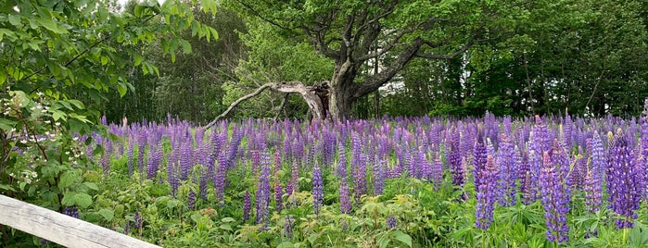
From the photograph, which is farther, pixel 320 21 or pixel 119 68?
pixel 320 21

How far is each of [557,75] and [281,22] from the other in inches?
633

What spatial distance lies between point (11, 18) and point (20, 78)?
964 millimetres

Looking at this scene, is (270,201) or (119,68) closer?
(119,68)

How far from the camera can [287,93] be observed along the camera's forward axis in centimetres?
1397

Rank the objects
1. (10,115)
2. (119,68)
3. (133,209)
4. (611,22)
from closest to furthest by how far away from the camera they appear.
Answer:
(10,115) → (119,68) → (133,209) → (611,22)

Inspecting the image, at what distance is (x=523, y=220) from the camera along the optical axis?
3.60 metres

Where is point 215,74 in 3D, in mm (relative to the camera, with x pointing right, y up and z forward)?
(-6572, 3005, 30938)

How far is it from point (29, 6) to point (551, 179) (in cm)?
315

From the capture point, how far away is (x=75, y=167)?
12.5 feet

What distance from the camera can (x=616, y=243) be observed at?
285 cm

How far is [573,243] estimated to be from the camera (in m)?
2.92

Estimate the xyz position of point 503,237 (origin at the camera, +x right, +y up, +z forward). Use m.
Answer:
(1.17, -0.74, 3.31)

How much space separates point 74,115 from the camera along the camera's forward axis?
3.28m

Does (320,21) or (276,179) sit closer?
(276,179)

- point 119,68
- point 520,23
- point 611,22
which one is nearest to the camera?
point 119,68

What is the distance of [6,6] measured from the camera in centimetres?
304

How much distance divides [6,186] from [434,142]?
5.38m

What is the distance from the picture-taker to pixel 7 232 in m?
4.10

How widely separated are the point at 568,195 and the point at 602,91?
22520 mm

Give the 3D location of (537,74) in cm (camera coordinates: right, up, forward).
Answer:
(1020, 237, 2444)

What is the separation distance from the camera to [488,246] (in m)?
3.45

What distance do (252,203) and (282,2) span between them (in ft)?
27.5
